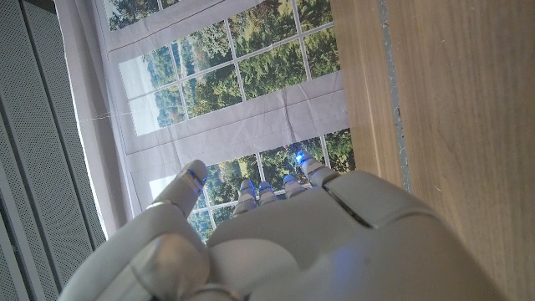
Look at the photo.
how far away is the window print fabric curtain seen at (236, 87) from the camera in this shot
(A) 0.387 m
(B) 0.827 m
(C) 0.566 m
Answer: C
